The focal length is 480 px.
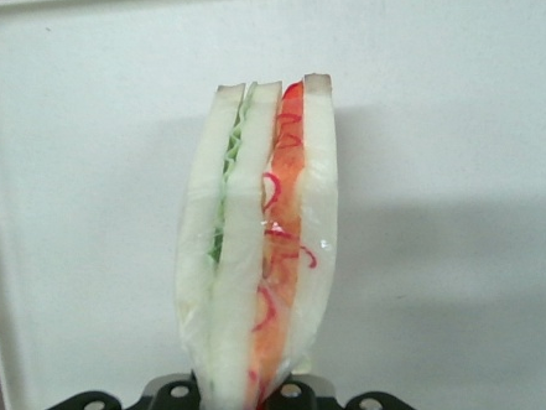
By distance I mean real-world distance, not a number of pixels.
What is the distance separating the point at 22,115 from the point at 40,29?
4.8 centimetres

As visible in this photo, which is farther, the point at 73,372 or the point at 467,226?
the point at 73,372

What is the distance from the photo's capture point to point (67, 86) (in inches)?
10.31

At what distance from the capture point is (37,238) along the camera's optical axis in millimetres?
279

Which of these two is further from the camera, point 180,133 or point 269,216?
point 180,133

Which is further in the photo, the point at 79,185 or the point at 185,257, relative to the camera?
the point at 79,185

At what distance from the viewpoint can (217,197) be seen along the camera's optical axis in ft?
0.467

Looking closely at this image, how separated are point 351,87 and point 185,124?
0.090 meters

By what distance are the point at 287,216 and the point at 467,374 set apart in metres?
0.189

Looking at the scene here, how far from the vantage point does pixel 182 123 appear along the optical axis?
259mm

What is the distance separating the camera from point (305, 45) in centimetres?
24.6

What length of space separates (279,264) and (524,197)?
177 mm

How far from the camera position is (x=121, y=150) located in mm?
265

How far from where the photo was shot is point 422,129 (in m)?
0.247

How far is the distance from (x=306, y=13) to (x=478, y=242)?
15.0cm

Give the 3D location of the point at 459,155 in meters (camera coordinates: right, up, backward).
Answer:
(0.098, 0.026, -0.247)

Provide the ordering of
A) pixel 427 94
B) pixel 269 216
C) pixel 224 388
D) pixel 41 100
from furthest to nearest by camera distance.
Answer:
1. pixel 41 100
2. pixel 427 94
3. pixel 269 216
4. pixel 224 388

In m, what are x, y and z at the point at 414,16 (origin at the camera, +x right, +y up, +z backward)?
(0.071, 0.095, -0.238)

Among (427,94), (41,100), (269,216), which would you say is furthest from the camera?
(41,100)

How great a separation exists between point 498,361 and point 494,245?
66mm

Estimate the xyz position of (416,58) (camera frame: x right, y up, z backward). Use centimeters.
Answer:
(7.3, 7.5, -24.2)

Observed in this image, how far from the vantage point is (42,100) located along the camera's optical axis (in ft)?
0.868

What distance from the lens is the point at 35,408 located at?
0.298 meters
